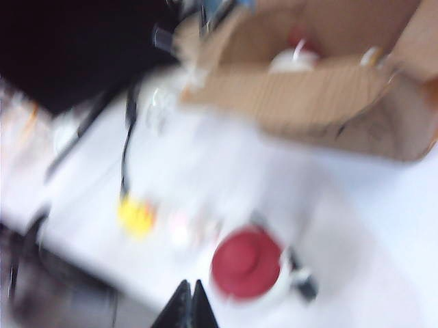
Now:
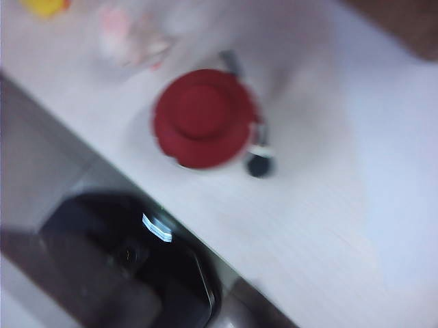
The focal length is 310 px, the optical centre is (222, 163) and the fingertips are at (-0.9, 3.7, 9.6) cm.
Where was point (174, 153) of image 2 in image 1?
[231, 290]
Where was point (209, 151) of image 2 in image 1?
[254, 280]
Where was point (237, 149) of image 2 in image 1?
[276, 276]
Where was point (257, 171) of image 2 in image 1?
[309, 296]
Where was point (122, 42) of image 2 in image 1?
[186, 232]
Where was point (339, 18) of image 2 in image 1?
[329, 162]
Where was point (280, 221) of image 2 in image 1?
out of view
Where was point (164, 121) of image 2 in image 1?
[219, 270]
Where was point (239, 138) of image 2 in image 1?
[273, 265]
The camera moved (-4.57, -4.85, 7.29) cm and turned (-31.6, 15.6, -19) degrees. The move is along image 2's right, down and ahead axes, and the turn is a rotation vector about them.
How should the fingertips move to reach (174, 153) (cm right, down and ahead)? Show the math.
Match in image 1: (231, 290)
Lens distortion: small
With the camera's turn undone = (231, 290) rotated by (31.6, -15.6, 19) degrees = (133, 97)
Disparity in y = 97 - 153 = -56 px
Pixels from centre = 97 - 163 = -66 px
Depth = (focal length * move down - pixels from centre * move ahead) / disparity = (310 * (-4.85) - (-66) * 7.29) / (-56) = (-1503.5 - (-481.14)) / (-56) = -1022.36 / (-56) = 18.3 cm
Right of the camera = (x - centre x) * depth / focal length = (174 - 222) * 18.3 / 310 = -2.8 cm
Down from the camera = (y - centre y) * depth / focal length = (153 - 163) * 18.3 / 310 = -0.6 cm
Offset = (right, down, depth) - fingertips = (-2.8, -0.6, 18.3) - (-0.9, 3.7, 9.6) = (-1.9, -4.3, 8.7) cm
Between the fingers? no
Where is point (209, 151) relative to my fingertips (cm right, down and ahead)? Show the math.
Match in image 1: (254, 280)
Lens distortion: small
With the camera's turn undone = (254, 280) rotated by (31.6, -15.6, 19) degrees = (158, 95)
Disparity in y = 95 - 151 = -56 px
Pixels from centre = 95 - 163 = -68 px
Depth = (focal length * move down - pixels from centre * move ahead) / disparity = (310 * (-4.85) - (-68) * 7.29) / (-56) = (-1503.5 - (-495.72)) / (-56) = -1007.78 / (-56) = 18.0 cm
Right of the camera = (x - centre x) * depth / focal length = (209 - 222) * 18.0 / 310 = -0.8 cm
Down from the camera = (y - centre y) * depth / focal length = (151 - 163) * 18.0 / 310 = -0.7 cm
Offset = (right, down, depth) - fingertips = (-0.8, -0.7, 18.0) - (-0.9, 3.7, 9.6) = (0.1, -4.4, 8.4) cm
Between the fingers? no
